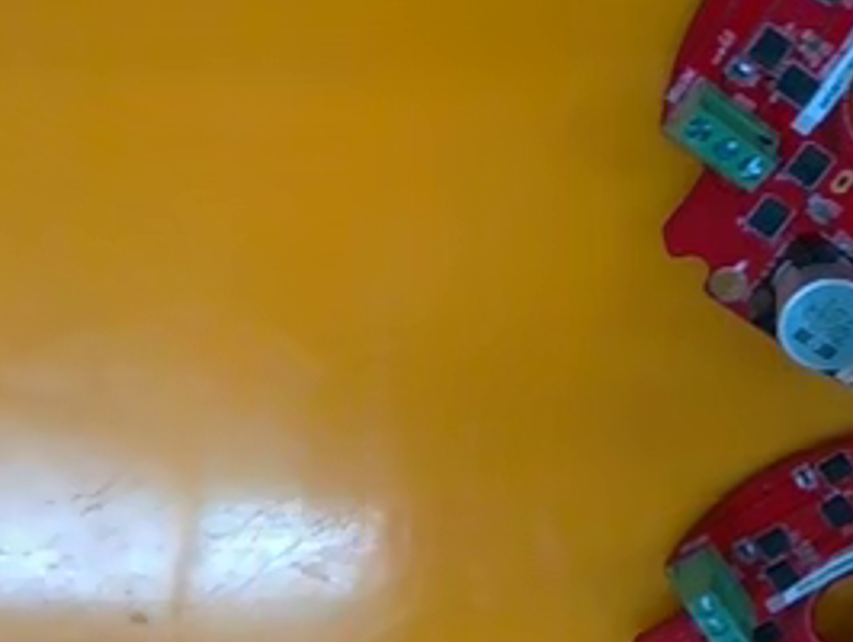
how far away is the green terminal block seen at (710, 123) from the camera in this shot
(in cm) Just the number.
19.2
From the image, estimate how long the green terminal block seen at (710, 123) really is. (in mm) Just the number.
18
